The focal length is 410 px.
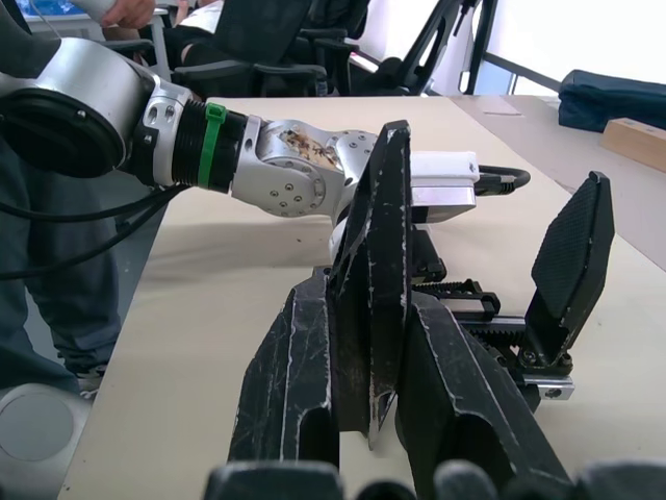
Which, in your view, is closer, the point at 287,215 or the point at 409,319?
the point at 409,319

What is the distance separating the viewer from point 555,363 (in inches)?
6.21

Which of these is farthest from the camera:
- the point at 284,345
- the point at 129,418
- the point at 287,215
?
the point at 287,215

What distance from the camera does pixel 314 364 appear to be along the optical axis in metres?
0.061

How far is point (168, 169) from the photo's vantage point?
25.7 centimetres

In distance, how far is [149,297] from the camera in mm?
279

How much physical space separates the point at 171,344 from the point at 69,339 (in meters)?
0.892

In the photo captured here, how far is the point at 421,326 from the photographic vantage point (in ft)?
0.233

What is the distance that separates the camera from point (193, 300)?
0.277 meters

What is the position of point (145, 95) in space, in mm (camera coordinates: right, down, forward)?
(-118, -98, 249)

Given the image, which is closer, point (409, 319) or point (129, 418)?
point (409, 319)

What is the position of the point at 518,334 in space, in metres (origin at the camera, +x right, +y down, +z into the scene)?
(0.077, 0.034, 0.174)

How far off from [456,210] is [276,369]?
0.151 meters

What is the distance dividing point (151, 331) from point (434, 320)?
22.7cm

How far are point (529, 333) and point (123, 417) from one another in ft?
0.646

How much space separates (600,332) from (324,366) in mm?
268

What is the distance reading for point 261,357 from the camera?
67 mm

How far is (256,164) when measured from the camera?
0.849ft

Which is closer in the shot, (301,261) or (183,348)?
(183,348)

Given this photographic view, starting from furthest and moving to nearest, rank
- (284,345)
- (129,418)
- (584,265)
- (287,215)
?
1. (287,215)
2. (129,418)
3. (584,265)
4. (284,345)

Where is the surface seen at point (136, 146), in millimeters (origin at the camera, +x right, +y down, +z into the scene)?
(-122, -65, 246)

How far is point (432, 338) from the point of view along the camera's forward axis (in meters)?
0.068

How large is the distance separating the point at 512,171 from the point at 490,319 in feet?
0.292
